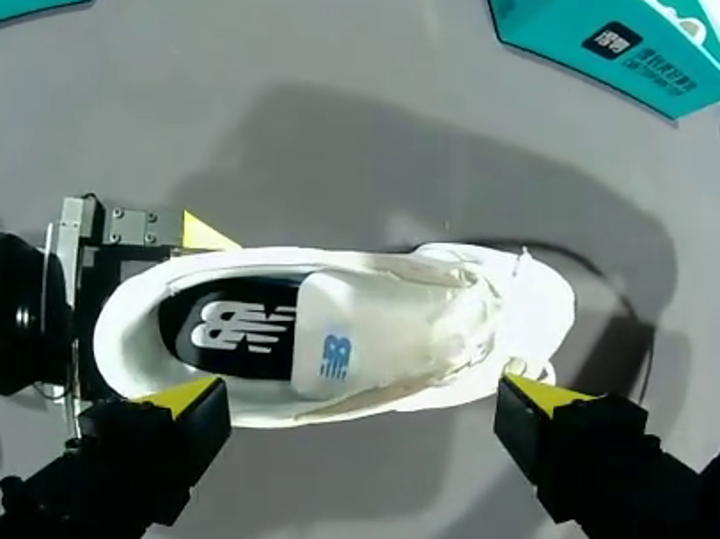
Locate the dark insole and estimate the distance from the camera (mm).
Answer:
(222, 327), 192 mm

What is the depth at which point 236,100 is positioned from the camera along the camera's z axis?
24.1 centimetres

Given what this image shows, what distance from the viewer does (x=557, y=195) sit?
0.308 meters

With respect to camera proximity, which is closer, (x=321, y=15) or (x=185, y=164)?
(x=185, y=164)

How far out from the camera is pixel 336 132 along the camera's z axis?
0.258 m

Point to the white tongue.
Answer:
(328, 353)

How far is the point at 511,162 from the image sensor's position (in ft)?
0.972

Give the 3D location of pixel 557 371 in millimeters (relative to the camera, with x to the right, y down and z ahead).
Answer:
(176, 93, 296)

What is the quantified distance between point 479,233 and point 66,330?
0.283 meters

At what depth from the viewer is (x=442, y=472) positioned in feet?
0.854

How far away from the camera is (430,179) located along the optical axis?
27.4 cm

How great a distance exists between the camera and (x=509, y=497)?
10.83 inches

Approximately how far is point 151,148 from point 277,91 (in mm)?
100

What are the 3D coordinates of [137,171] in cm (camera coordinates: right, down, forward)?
(-15.3, -6.6, 22.0)

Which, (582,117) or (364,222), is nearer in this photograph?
(364,222)

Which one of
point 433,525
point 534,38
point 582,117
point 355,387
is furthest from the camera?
point 582,117

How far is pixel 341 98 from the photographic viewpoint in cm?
26.1

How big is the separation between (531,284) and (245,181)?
0.196 metres

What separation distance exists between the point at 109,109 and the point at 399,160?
226mm
